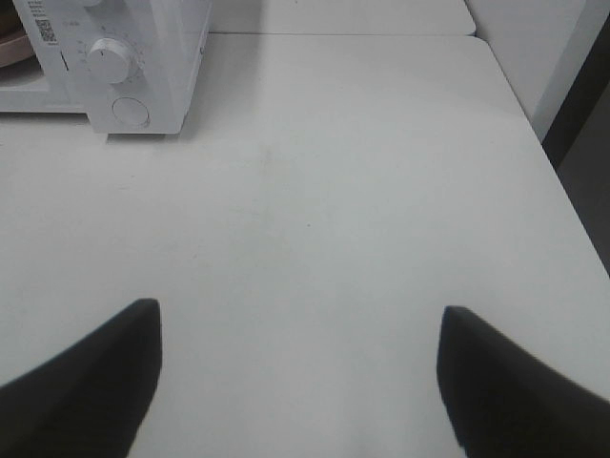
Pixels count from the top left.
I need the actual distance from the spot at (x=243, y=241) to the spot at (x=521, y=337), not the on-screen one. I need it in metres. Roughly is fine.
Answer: about 0.24 metres
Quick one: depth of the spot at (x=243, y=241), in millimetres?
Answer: about 428 millimetres
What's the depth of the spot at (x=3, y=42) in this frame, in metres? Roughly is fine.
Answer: about 0.55 metres
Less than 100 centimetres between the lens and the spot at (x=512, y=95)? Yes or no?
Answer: yes
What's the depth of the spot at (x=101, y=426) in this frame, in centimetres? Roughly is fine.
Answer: about 8 centimetres
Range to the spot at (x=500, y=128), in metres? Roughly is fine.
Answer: about 0.54 metres
